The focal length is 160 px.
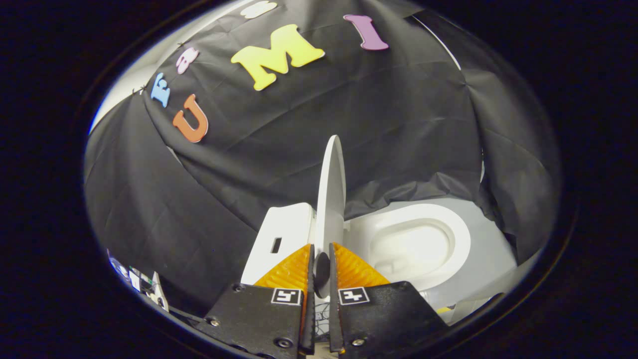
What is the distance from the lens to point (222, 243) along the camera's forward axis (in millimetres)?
1064

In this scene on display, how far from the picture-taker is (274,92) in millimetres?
690

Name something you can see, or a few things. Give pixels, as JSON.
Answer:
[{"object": "white toilet lid", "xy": [332, 194]}]

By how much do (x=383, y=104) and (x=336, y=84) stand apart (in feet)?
0.92

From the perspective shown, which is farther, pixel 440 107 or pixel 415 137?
pixel 415 137

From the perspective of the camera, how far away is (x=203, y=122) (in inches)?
29.91

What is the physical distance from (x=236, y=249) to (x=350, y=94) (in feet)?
5.09

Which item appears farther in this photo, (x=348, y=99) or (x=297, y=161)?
(x=297, y=161)

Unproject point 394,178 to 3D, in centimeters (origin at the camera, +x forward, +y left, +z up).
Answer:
(109.1, -51.6, 2.9)

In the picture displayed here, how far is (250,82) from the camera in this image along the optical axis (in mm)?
626

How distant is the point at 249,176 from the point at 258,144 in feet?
1.00

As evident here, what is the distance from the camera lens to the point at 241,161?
986mm

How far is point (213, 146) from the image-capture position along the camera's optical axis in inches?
34.90

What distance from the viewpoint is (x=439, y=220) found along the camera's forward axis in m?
0.46

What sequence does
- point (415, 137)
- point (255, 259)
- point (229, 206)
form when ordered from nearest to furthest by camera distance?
point (255, 259), point (415, 137), point (229, 206)

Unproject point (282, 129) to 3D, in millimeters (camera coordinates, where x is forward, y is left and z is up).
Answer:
(852, 232, 341)

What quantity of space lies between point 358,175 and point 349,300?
3.500 feet

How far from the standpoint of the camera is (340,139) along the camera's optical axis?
899 mm
